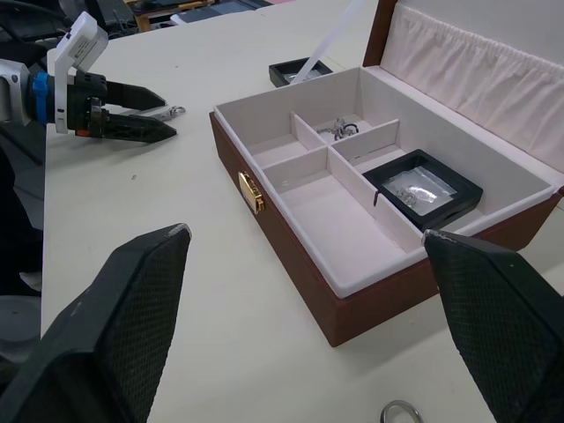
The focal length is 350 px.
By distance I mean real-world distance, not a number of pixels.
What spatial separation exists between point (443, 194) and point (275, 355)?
0.179m

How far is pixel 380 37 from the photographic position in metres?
0.345

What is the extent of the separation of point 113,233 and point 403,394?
0.247m

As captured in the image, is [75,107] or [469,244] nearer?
[469,244]

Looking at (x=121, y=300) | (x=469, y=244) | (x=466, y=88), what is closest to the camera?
(x=121, y=300)

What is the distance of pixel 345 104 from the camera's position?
0.367 m

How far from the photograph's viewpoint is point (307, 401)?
7.51 inches

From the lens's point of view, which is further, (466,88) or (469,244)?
(466,88)

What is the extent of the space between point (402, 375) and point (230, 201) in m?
0.190

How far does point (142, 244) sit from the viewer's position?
3.08 inches

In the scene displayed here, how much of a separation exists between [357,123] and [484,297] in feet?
1.041

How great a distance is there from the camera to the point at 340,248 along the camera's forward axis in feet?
0.842

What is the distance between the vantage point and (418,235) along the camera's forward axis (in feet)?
0.766

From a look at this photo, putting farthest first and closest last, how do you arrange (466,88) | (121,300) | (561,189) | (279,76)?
(279,76), (466,88), (561,189), (121,300)

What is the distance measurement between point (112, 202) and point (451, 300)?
0.306 meters

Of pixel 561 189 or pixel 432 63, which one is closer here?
pixel 561 189

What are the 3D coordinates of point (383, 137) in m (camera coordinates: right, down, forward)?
(0.097, -0.071, 0.327)

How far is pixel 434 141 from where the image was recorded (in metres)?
0.291

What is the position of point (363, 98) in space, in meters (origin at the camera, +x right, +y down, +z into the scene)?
(0.086, -0.120, 0.362)

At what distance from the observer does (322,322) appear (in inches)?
8.24

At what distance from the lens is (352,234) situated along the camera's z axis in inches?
10.42

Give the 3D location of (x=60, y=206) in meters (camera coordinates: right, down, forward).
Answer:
(-0.206, -0.005, 0.316)

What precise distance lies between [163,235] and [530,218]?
232mm
